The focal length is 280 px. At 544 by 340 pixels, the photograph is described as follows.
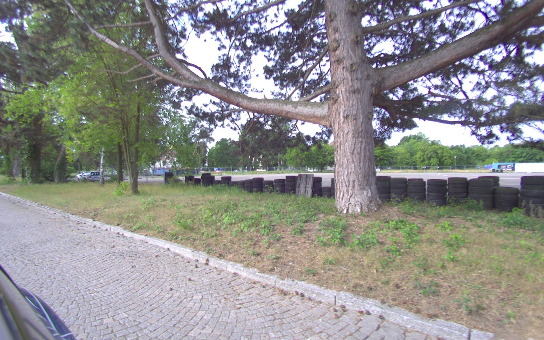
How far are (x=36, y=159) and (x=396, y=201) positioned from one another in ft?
98.7

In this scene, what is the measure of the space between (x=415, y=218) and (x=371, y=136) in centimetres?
181

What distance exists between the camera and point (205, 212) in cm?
825

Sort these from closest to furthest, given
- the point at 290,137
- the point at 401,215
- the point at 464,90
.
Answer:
the point at 401,215, the point at 464,90, the point at 290,137

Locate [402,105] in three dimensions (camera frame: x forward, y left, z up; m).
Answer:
(7.79, -3.71, 1.71)

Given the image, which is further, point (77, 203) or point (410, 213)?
point (77, 203)

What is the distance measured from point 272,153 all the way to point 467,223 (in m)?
8.10

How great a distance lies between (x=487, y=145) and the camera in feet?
30.1

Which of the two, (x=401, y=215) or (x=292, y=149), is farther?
(x=292, y=149)

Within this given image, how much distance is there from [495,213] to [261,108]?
6880mm

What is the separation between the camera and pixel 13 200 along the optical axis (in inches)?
666

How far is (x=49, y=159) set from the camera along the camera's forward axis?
31310mm

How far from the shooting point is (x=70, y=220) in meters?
9.40

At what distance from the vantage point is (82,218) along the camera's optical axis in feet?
29.4

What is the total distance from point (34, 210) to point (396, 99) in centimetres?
1419

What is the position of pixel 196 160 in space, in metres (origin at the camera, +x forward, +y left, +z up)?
(18.38, 4.65, 0.56)

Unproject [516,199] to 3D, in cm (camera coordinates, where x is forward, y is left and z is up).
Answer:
(853, -750, -91)

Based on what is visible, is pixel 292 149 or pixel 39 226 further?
pixel 292 149

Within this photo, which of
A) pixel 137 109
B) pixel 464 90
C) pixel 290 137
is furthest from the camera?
pixel 137 109

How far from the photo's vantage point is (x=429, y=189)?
10.3 metres

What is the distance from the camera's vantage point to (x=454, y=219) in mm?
5626

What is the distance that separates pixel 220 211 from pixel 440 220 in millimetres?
5709

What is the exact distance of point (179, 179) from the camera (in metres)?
17.0
